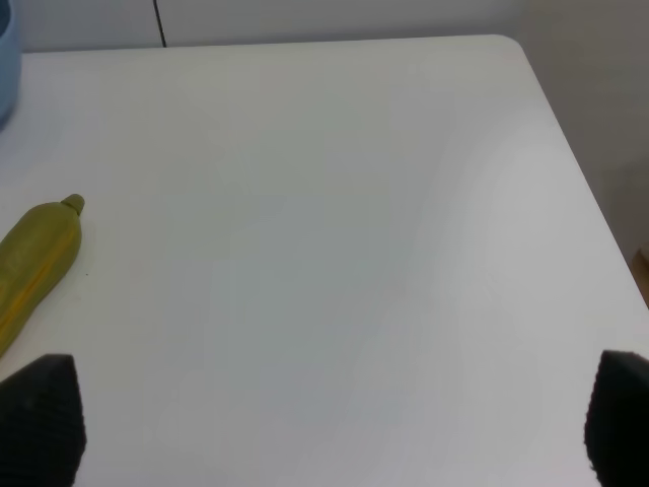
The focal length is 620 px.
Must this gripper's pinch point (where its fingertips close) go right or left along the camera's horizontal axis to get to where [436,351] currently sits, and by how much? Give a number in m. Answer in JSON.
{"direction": "right", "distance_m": 0.076}

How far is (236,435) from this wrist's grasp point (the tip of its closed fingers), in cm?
30.3

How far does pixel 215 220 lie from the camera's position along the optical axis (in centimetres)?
52.4

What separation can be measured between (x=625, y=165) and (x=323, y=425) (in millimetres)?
838

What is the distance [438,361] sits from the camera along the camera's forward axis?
43.9 centimetres

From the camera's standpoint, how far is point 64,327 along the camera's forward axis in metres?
0.454

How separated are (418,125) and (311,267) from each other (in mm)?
207

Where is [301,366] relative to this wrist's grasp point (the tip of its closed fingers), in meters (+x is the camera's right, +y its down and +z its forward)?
(-0.020, 0.056, 0.315)

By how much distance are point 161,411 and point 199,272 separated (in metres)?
0.117

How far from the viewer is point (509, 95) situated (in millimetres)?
642

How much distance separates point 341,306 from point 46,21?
0.449 metres

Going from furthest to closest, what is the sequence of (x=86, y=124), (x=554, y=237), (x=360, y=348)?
(x=86, y=124) → (x=554, y=237) → (x=360, y=348)

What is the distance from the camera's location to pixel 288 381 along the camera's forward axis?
0.427m

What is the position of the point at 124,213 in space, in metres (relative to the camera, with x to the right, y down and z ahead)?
(-0.172, -0.026, 0.527)

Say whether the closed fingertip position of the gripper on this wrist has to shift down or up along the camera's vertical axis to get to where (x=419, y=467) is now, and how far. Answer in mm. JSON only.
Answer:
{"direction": "down", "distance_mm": 110}

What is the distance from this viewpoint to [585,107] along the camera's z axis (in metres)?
0.896

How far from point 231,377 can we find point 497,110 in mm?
384

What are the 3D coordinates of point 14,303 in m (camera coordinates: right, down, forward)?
(-0.218, 0.042, 0.436)

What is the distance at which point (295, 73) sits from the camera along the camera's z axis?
0.663 meters

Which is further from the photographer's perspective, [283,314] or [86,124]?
[86,124]

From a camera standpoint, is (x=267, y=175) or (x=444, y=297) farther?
(x=267, y=175)

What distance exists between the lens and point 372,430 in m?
0.406

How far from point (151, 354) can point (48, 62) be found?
0.396m

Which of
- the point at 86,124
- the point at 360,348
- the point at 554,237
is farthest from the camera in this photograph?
the point at 86,124

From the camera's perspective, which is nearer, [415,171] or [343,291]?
[343,291]

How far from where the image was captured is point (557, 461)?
394mm

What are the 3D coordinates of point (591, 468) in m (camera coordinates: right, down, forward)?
(0.165, 0.140, 0.389)
